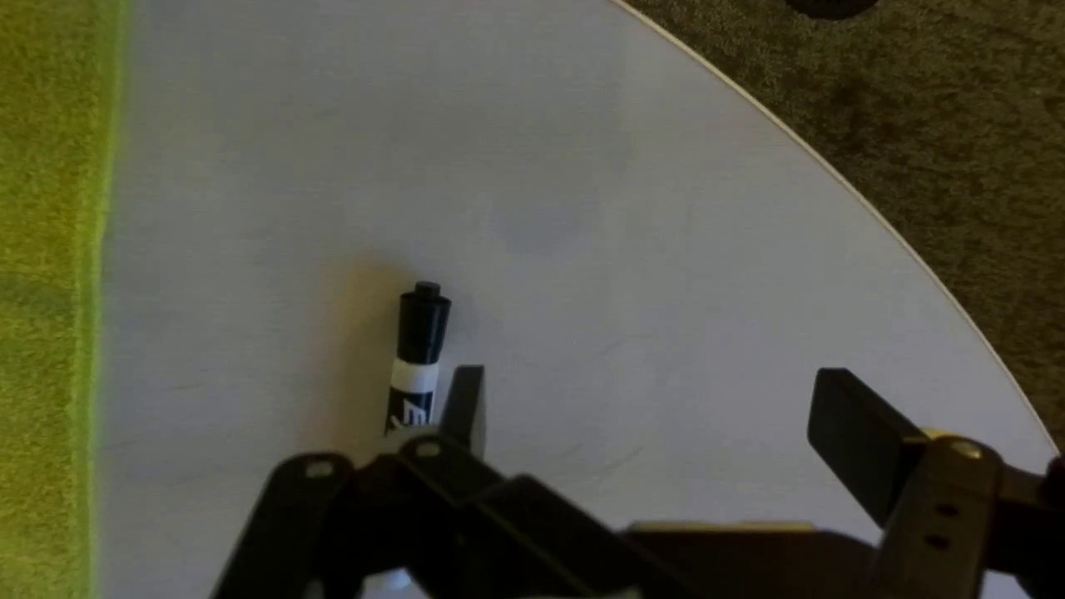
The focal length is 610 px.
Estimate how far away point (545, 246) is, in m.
0.23
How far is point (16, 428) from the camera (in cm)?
22.4
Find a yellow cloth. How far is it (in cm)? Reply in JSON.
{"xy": [61, 44], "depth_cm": 19.8}
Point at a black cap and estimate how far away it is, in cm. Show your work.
Pixel: (423, 304)
Edges: (421, 362), (426, 281)
Apparent size = √((426 − 421)² + (362 − 281)²) = 81 px
Actual size ≈ 3.0 cm
Distance from the camera = focal length × actual size / apparent size = 610 × 3.0 / 81 = 22.6 cm
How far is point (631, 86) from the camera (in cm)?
22.1
